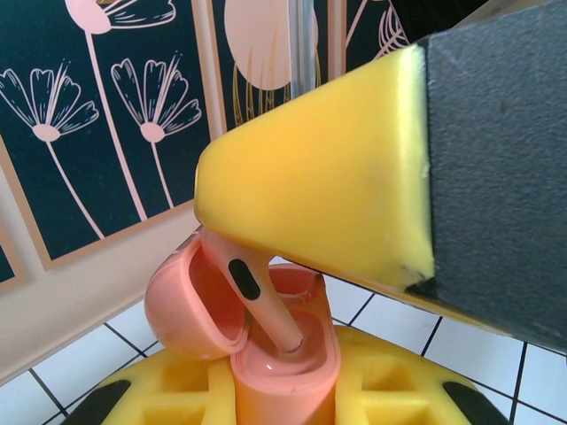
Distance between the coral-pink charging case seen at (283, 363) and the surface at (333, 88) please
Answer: 53mm.
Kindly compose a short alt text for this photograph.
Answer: A robotic gripper at an open pink earbud case, with floral artwork in the background.
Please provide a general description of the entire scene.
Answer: A yellow and black gripper is positioned around an open pink case that has a pink earbud-like item standing partly inside it. The surface behind is covered with white tiles separated by dark lines. Dark panels decorated with pale flower drawings appear in the background.
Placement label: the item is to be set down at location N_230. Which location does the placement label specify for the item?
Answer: The label specifies location N_230.
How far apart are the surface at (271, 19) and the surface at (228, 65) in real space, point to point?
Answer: 154mm.
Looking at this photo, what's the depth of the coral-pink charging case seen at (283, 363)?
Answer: 71mm.
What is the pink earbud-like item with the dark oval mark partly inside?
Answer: It is partly inside the open pink case.
